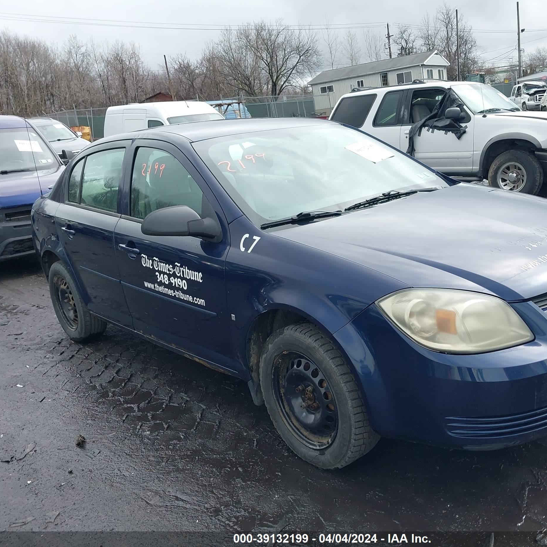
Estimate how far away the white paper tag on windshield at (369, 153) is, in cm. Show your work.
Edges: (345, 147), (394, 156)
Real span: about 34.3 cm
Span in the image = sqrt((394 - 345)^2 + (156 - 147)^2) = 50 px
Focal length: about 590 px
Depth = focal length * real span / span in the image = 590 * 34.3 / 50 = 404.7 cm
